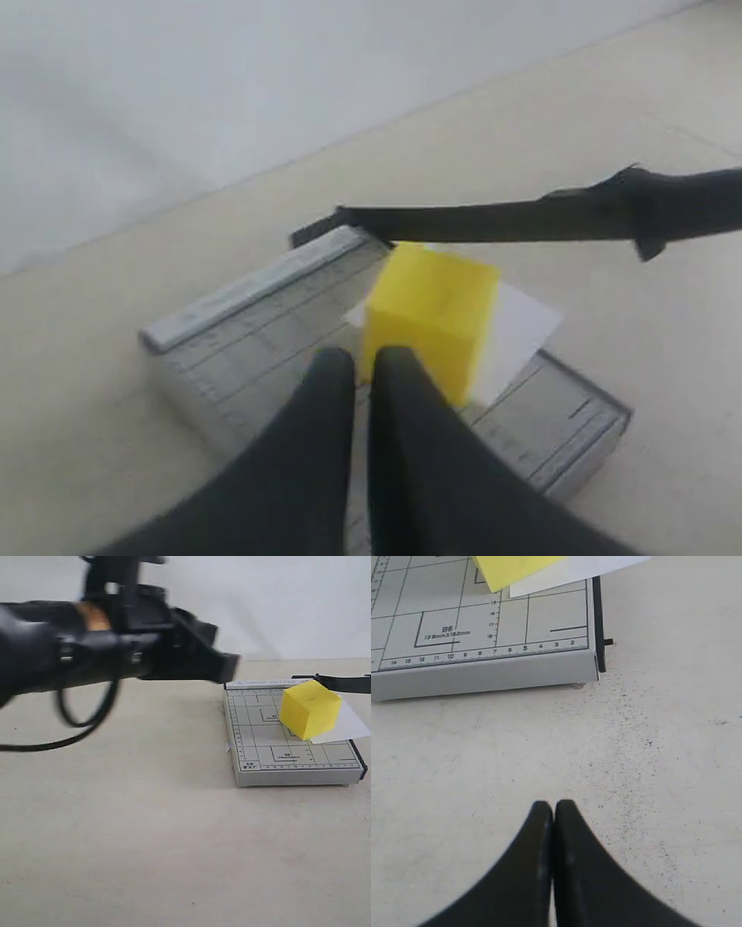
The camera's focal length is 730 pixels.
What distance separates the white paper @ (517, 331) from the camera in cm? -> 46.1 cm
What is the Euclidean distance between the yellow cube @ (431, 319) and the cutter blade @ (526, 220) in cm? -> 7.9 cm
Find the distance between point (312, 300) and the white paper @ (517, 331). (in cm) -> 13.1 cm
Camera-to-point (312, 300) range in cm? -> 47.0 cm
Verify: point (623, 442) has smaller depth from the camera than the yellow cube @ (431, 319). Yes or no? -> No
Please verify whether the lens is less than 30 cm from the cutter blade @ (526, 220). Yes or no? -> No
